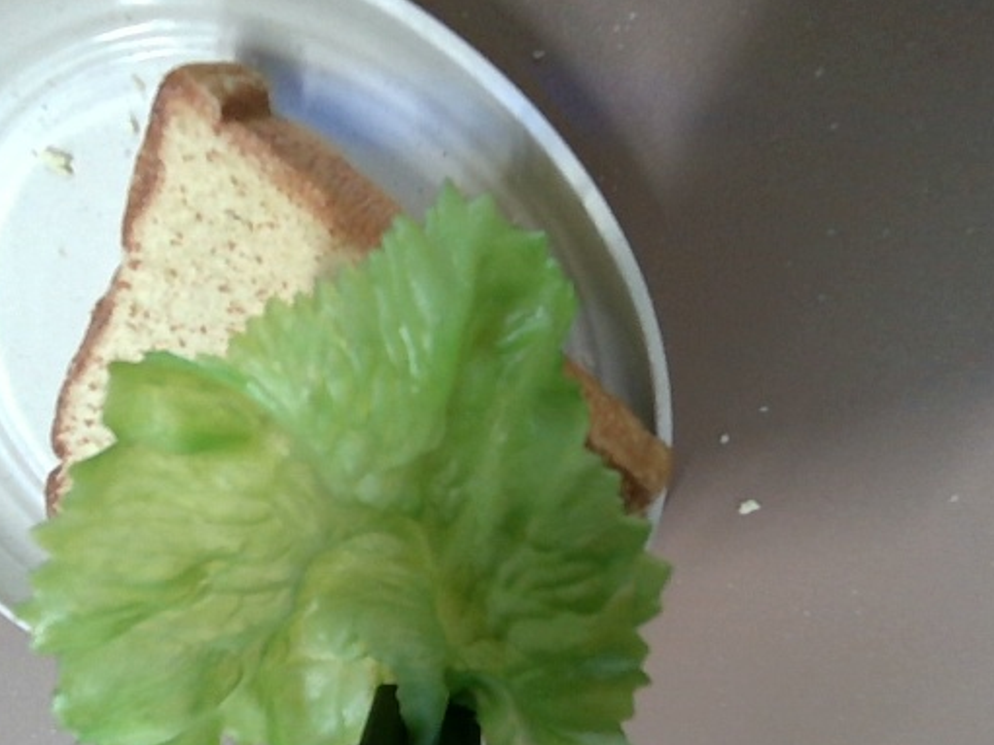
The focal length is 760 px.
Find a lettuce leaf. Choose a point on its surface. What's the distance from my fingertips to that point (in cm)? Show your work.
Where the fingertips would meet: pixel (431, 732), depth ≈ 16.4 cm
Lettuce leaf: pixel (349, 504), depth ≈ 14.4 cm
Ahead = object depth - fingertip depth = 14.4 - 16.4 = -2.0 cm
Right of the fingertips ≈ -1.4 cm
Down from the fingertips ≈ -5.1 cm
Distance = sqrt(ahead^2 + right^2 + down^2) = sqrt((-2.0)^2 + (-1.4)^2 + (-5.1)^2) = 5.7 cm
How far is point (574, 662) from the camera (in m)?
0.14
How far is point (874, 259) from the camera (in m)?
0.15
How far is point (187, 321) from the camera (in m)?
0.15
